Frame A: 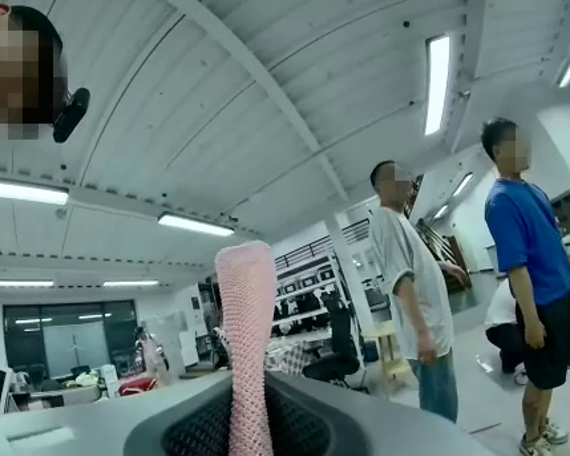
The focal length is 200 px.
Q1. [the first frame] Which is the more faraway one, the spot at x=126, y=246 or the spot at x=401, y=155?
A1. The spot at x=401, y=155 lies farther out.

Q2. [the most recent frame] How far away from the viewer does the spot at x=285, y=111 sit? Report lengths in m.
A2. It's about 1.69 m away.

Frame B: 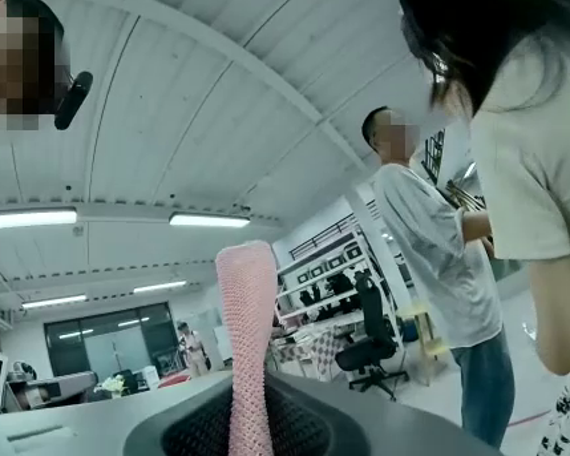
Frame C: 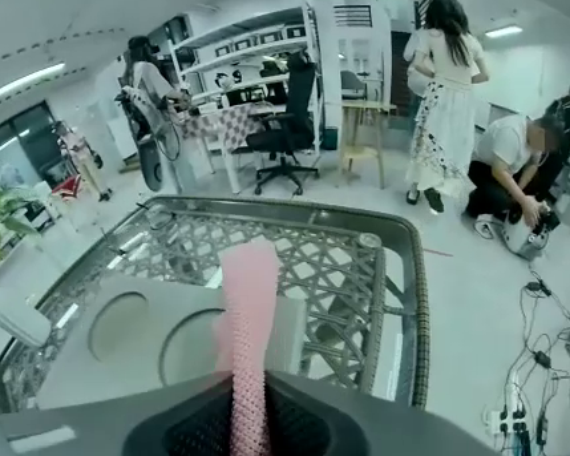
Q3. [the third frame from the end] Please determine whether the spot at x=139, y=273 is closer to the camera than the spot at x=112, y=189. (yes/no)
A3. no

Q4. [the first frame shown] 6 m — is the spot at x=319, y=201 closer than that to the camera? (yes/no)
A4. yes

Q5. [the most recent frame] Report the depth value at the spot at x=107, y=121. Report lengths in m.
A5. Maybe 3.48 m.

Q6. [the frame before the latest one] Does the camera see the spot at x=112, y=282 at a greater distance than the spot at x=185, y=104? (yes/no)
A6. yes

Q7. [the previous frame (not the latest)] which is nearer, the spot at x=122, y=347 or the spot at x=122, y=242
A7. Closer: the spot at x=122, y=242

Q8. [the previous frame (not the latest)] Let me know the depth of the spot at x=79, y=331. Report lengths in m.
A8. It's about 2.76 m away.

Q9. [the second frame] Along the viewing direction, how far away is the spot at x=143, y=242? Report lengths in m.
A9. Approximately 2.69 m.

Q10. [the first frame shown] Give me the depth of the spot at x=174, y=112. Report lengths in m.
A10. Looks like 1.46 m.

